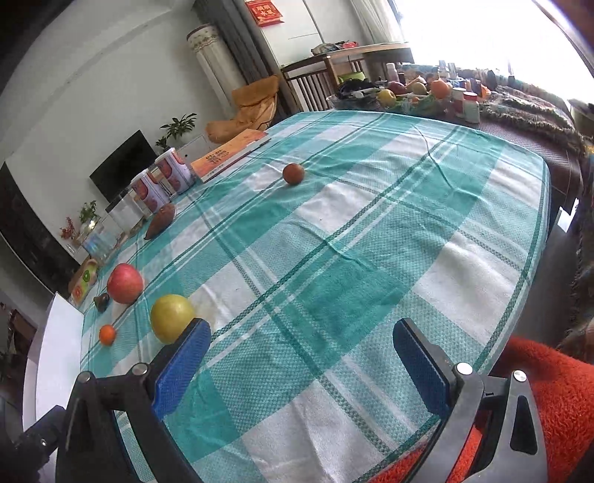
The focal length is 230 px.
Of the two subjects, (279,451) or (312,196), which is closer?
(279,451)

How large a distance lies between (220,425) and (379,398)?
0.12 m

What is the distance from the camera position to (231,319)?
0.21 metres

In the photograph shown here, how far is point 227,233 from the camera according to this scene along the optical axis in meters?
0.31

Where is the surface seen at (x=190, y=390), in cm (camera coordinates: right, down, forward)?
(-10.1, 12.3, 16.5)

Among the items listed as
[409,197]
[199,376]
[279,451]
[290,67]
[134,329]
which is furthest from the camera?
[290,67]

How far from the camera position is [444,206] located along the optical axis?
198 mm

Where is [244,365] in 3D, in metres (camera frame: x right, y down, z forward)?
(-0.046, 0.089, 0.168)

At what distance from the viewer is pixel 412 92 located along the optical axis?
1.765 ft

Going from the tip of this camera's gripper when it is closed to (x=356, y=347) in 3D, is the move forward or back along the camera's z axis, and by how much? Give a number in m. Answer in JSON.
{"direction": "forward", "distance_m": 0.020}

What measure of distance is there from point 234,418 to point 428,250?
0.21 metres

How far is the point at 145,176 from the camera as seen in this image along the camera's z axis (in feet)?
1.48

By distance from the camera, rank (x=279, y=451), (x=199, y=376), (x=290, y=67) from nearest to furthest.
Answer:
(x=279, y=451), (x=199, y=376), (x=290, y=67)

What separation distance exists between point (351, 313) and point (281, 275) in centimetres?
8.2

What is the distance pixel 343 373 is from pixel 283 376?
4.5 centimetres

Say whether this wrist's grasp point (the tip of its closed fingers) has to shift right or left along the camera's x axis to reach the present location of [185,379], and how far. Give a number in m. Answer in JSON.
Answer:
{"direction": "left", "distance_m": 0.050}

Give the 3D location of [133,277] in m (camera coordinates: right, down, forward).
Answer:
(-0.261, 0.034, 0.286)

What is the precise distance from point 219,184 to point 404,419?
1.608 feet

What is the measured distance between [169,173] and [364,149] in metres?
0.47

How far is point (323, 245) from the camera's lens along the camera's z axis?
0.739ft

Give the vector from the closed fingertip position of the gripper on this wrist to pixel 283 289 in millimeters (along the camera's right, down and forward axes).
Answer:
(-17, -5, 80)

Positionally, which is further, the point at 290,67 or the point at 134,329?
the point at 290,67

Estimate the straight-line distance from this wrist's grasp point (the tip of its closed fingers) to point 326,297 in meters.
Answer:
0.06

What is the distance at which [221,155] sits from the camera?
0.53 meters

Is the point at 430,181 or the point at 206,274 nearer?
the point at 430,181

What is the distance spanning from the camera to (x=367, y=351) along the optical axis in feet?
0.47

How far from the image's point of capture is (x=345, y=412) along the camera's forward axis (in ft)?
0.40
